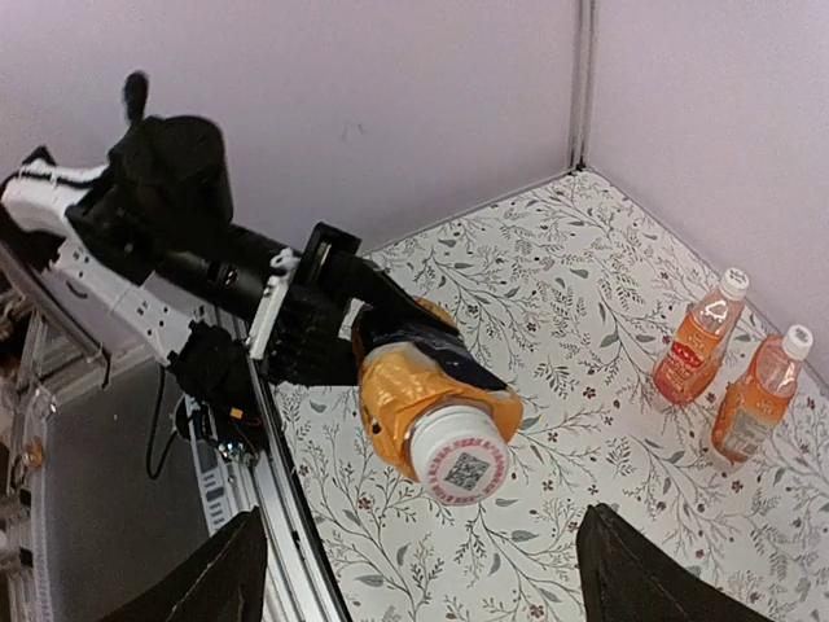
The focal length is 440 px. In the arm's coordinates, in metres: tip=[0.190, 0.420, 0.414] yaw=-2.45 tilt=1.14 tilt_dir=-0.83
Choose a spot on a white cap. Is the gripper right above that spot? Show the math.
White cap: pixel (459, 452)
Going straight down, the gripper lands at: (466, 598)
Gap right in the picture ≈ 0.009 m
Gap up in the picture ≈ 0.029 m
Picture right, in the arm's axes = (cos(yaw), sin(yaw)) = (cos(-2.45), sin(-2.45)) = (-0.770, -0.638)
Picture up, in the arm's axes = (-sin(yaw), cos(yaw)) = (0.638, -0.770)
Move = gap right × picture right + gap up × picture up = 0.009 × (-0.770, -0.638) + 0.029 × (0.638, -0.770) = (0.012, -0.028) m
New position = tip + move = (0.190, 0.420) + (0.012, -0.028) = (0.202, 0.392) m
Length of the move = √(0.012² + (-0.028)²) = 0.030 m
Lined up (within 0.02 m)? 0.030 ≥ 0.02, so no
